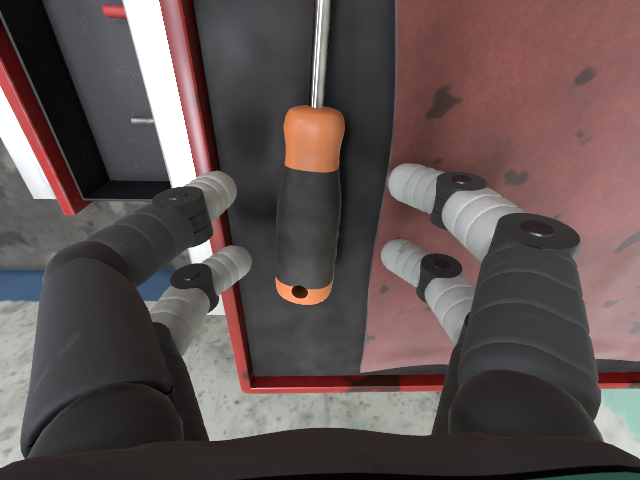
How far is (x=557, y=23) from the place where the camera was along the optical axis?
120mm

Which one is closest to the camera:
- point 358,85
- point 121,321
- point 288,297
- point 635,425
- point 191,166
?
point 121,321

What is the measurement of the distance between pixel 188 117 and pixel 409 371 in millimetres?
245

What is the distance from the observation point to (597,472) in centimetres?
2.9

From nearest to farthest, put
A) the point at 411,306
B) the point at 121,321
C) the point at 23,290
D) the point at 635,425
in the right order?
the point at 121,321 < the point at 411,306 < the point at 635,425 < the point at 23,290

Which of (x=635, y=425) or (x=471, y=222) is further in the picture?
(x=635, y=425)

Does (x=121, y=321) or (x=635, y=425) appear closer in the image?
(x=121, y=321)

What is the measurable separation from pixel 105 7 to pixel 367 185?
1.450 ft

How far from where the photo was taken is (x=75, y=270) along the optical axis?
0.066 meters

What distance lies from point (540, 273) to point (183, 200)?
0.098 meters

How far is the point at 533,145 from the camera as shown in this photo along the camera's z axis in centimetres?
14.8

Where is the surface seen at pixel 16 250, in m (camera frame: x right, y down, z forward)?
(-1.321, 0.046, 1.317)

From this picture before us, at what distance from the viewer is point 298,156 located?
12.9 cm

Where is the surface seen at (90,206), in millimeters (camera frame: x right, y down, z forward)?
(-919, -134, 1211)

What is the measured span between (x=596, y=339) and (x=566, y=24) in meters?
0.228

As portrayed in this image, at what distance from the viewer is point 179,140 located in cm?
17.7

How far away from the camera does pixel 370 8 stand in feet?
0.392

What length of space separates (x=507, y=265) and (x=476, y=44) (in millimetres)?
107

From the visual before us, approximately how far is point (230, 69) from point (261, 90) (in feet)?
0.049

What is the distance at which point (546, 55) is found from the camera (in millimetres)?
127

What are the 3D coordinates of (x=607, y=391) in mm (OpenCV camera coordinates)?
(391, 206, 411)

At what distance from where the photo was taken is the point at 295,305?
20.9cm

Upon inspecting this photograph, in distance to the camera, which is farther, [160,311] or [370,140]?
[370,140]
